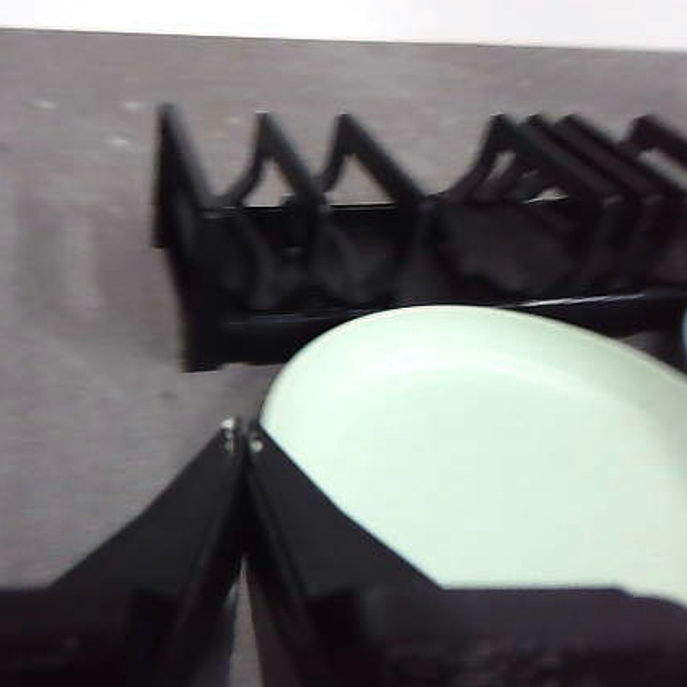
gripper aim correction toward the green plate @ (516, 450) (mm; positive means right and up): [+113, -93]
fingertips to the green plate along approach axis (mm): 148
